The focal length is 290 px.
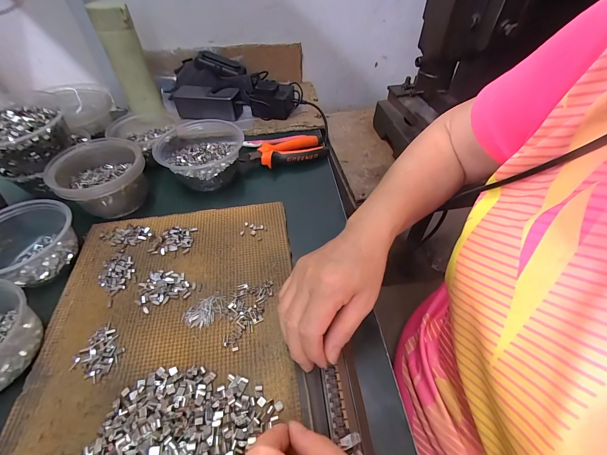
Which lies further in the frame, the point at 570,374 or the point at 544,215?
the point at 544,215

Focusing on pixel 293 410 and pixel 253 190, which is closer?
pixel 293 410

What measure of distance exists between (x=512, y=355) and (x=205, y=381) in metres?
0.246

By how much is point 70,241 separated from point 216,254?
189mm

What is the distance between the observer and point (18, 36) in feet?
1.988

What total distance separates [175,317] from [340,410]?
191mm

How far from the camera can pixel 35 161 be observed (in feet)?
1.293

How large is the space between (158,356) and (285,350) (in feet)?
0.411

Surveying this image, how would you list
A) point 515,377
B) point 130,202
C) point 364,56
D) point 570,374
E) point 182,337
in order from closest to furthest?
1. point 570,374
2. point 515,377
3. point 182,337
4. point 130,202
5. point 364,56

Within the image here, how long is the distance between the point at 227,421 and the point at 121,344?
139 mm

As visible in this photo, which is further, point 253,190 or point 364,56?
point 364,56

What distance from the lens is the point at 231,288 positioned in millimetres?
332

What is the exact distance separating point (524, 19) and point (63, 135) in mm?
621

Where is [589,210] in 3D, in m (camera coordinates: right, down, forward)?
(0.163, -0.010, 0.163)

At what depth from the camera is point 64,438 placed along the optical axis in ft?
0.796

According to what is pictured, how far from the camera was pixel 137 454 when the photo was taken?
0.226 meters

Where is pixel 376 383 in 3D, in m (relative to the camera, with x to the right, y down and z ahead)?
(0.069, 0.148, 0.271)

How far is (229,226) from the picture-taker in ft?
1.293

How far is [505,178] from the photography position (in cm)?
23.7

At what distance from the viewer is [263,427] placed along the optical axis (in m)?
0.237

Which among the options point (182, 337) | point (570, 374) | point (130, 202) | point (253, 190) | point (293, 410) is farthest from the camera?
point (253, 190)

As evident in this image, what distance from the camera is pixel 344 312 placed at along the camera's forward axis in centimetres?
24.3

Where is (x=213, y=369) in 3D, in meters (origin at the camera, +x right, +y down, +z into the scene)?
(-0.086, 0.136, 0.273)
